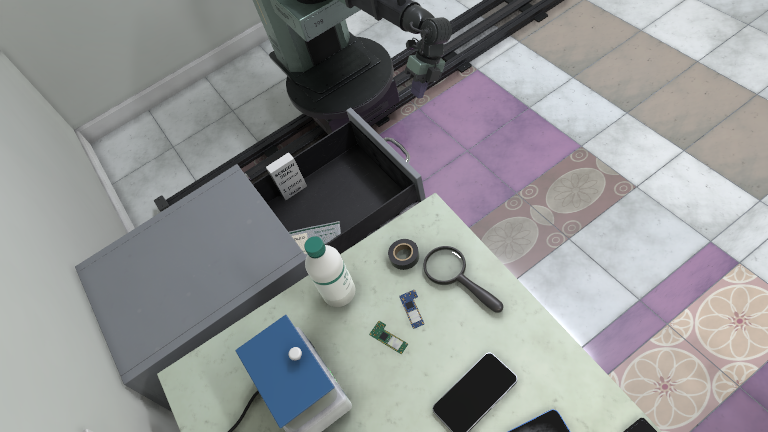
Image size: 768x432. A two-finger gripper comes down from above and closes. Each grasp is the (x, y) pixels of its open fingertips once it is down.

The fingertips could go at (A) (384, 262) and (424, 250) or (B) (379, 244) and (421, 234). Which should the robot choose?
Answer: A

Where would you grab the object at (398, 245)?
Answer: [[385, 261], [423, 250]]

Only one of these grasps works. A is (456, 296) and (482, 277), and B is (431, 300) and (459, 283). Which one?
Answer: A

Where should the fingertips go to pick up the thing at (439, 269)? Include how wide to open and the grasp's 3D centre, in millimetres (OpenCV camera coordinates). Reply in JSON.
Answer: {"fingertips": [[459, 291], [472, 268]], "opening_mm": 56, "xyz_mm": [160, 125, 1128]}

